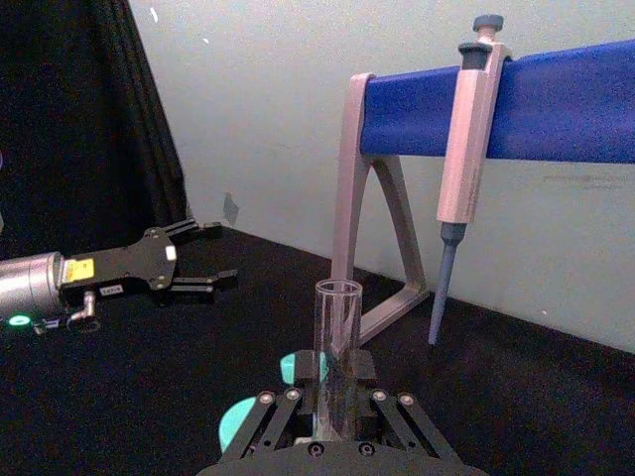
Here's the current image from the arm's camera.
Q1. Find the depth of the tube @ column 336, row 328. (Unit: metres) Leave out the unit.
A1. 0.137

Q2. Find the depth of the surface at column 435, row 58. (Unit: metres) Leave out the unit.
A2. 0.415

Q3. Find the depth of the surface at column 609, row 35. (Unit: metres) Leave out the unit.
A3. 0.305

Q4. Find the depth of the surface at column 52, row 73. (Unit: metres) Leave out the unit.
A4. 0.818

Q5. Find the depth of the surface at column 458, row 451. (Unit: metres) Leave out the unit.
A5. 0.291

